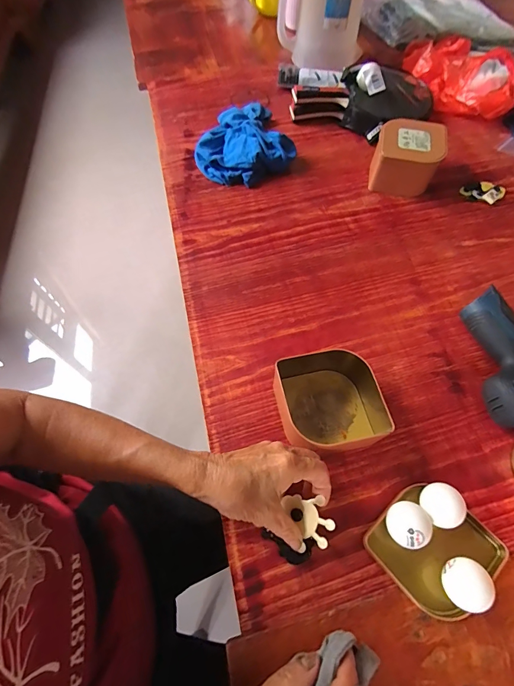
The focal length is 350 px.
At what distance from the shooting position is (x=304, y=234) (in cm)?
52.3

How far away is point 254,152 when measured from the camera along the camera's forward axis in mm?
554

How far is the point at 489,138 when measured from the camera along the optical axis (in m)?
0.631

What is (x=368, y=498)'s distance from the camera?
358 mm

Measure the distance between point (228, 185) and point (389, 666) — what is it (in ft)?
2.028

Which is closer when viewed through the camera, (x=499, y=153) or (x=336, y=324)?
(x=336, y=324)

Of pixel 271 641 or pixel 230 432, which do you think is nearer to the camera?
pixel 271 641

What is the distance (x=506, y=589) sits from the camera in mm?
320

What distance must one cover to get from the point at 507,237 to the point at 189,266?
0.477 m

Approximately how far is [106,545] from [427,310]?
47.2 centimetres

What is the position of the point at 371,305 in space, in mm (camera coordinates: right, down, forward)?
(154, -50, 463)

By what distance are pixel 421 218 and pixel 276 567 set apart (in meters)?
0.513

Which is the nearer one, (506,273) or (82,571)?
(82,571)

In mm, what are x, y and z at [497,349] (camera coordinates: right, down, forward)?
(276, 8, 397)

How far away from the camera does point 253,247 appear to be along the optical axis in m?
0.511

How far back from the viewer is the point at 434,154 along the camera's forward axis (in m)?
0.510

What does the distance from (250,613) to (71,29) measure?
244.6 cm

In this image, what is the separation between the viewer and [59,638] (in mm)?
251

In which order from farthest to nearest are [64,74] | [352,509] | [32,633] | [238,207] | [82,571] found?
[64,74] → [238,207] → [352,509] → [82,571] → [32,633]

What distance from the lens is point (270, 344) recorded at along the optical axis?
0.439 meters

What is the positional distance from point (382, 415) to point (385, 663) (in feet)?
0.714

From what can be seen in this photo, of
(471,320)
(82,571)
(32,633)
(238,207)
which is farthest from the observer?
(238,207)

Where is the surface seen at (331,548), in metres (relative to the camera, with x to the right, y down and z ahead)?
(0.073, 0.201, 0.337)
